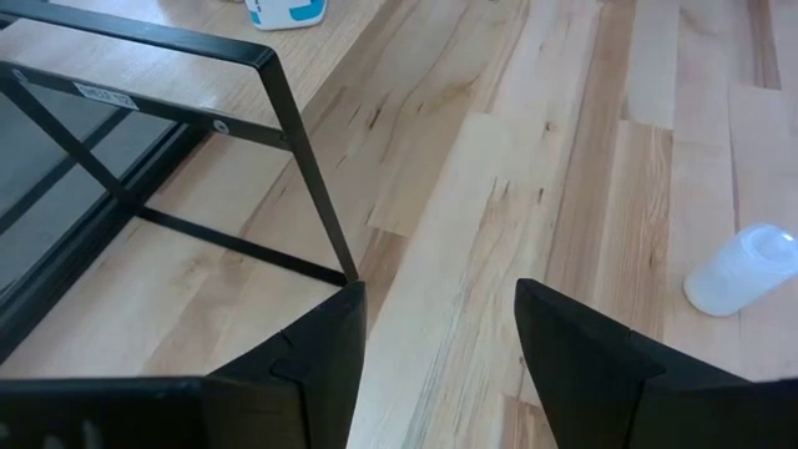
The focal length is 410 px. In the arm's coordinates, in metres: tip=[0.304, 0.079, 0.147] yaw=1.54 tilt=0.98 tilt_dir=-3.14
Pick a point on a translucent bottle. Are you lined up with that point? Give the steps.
Translucent bottle: pixel (754, 262)
Going straight down, the gripper lands at: (434, 418)
Offset right in the image: about 0.173 m
Offset up in the image: about 0.063 m
Image right, in the arm's axes = (cos(yaw), sin(yaw)) = (cos(1.54), sin(1.54)) = (0.031, 1.000)
Image up, in the arm's axes = (-sin(yaw), cos(yaw)) = (-1.000, 0.031)
Move = offset right * image right + offset up * image up = 0.173 * (0.031, 1.000) + 0.063 * (-1.000, 0.031) = (-0.058, 0.175) m
New position = tip + move = (0.304, 0.079) + (-0.058, 0.175) = (0.246, 0.254) m
Distance to move = sqrt((-0.058)^2 + 0.175^2) = 0.184 m
Lined up (within 0.02 m)? 0.184 >= 0.02, so no
